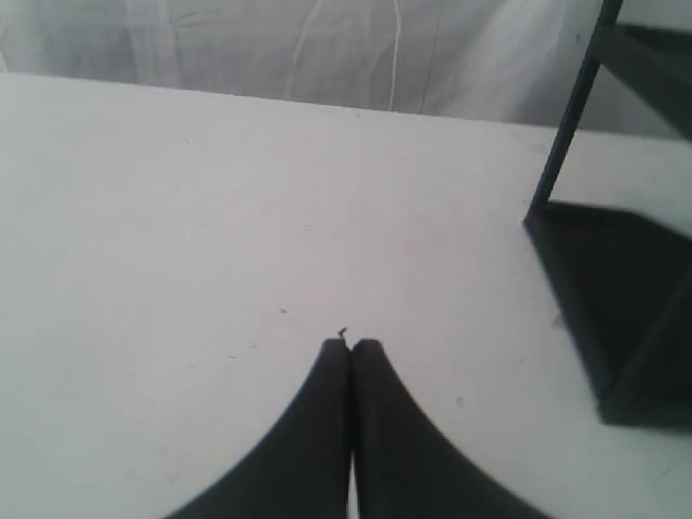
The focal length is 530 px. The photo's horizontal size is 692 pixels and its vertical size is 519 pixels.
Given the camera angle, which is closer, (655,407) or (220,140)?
(655,407)

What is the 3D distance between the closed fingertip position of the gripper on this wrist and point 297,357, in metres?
0.211

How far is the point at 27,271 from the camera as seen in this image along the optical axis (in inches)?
14.11

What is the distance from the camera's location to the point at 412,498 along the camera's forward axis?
0.204 ft

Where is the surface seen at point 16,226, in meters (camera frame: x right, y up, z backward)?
(-0.245, 0.007, -0.401)

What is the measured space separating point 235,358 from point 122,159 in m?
0.286

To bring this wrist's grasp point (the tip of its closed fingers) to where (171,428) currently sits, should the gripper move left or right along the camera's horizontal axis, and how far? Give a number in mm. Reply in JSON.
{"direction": "left", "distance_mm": 90}

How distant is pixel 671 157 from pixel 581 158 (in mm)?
144

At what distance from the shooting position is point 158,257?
1.277ft

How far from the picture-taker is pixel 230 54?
71.5 centimetres

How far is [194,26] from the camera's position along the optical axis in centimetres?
69.5

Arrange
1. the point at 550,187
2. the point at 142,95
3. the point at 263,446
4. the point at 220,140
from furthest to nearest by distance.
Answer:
the point at 142,95 → the point at 220,140 → the point at 550,187 → the point at 263,446

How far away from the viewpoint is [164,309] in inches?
13.56

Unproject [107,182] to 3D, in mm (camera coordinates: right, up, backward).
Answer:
(-210, 47, -475)

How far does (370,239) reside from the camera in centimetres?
44.4

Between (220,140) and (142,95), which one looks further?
(142,95)

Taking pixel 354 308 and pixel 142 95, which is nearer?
pixel 354 308

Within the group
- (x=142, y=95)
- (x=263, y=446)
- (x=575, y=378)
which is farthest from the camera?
(x=142, y=95)

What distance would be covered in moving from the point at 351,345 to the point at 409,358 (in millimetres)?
43

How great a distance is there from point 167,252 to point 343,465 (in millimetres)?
350

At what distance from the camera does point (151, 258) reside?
0.388 m

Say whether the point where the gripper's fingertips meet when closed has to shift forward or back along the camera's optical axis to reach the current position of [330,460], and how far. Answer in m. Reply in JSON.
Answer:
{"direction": "back", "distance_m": 0.048}

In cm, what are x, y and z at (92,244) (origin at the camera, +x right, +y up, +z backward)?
(-18.5, -0.7, -39.3)

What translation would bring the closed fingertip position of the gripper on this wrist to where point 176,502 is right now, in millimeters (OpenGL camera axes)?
(-78, -88, -123)

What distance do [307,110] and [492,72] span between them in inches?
10.22

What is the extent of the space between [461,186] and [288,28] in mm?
330

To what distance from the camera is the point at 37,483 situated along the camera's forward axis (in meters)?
0.239
